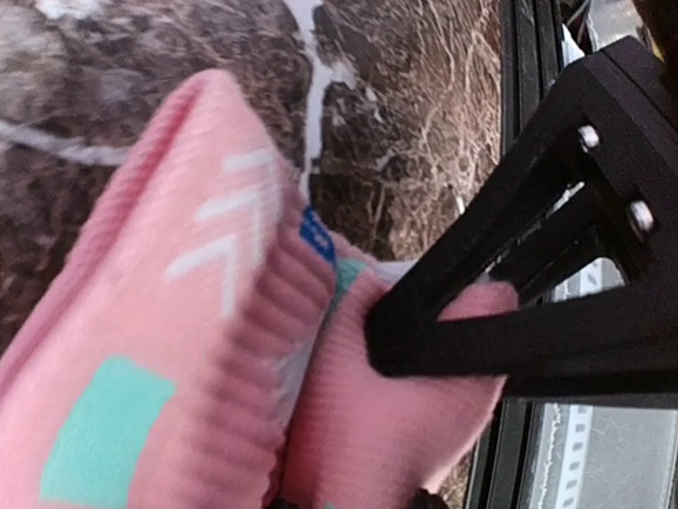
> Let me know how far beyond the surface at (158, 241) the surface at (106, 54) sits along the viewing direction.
Approx. 2.4 centimetres
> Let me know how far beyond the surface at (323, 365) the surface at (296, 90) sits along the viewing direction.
Approx. 3.0 centimetres
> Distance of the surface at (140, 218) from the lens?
Approx. 6.8 centimetres
